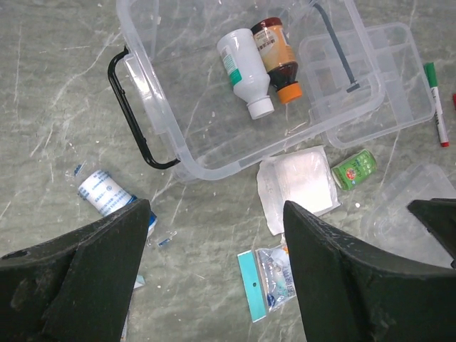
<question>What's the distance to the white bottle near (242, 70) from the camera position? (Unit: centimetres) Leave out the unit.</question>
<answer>31.9</answer>
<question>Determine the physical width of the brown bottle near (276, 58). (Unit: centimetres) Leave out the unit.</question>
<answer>4.0</answer>
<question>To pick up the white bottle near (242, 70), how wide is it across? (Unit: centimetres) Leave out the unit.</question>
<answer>4.2</answer>
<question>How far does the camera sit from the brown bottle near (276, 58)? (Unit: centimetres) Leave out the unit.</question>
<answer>33.0</answer>
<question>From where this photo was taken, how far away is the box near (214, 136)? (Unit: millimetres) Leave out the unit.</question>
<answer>344</answer>
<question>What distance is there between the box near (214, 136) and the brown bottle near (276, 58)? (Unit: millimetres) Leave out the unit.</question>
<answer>117</answer>
